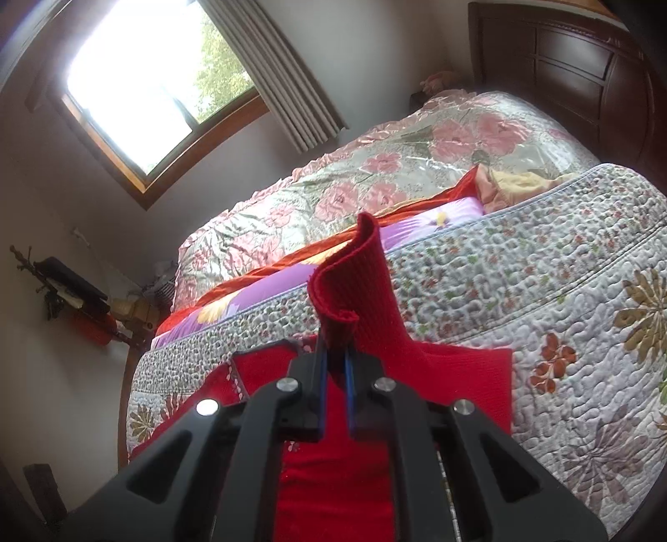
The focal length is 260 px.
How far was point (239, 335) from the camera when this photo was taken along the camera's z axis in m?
0.487

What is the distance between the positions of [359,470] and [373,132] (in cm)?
128.5

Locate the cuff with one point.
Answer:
(350, 284)

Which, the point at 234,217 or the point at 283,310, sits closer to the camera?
the point at 283,310

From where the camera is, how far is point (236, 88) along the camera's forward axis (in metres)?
1.335

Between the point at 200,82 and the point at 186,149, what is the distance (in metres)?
0.531

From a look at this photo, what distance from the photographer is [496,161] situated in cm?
63.0

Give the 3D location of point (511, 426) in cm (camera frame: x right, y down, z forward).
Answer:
(23.3, 20.2, 23.0)

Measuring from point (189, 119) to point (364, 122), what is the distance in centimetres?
129.5

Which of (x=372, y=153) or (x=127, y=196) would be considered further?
(x=127, y=196)

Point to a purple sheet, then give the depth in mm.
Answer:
(438, 217), 385 mm

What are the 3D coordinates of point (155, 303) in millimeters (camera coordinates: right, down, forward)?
(-1946, 332, 2260)

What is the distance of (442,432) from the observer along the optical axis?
63 millimetres

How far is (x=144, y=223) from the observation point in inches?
72.49

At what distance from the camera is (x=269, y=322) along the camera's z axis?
18.00 inches

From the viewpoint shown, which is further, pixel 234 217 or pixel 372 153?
pixel 234 217

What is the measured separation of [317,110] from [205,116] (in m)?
0.854

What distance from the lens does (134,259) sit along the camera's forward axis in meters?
2.083

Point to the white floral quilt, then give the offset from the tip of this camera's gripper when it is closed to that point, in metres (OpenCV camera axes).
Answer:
(542,334), offset (0.279, 0.046, 0.124)

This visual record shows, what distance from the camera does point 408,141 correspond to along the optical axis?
0.957 meters
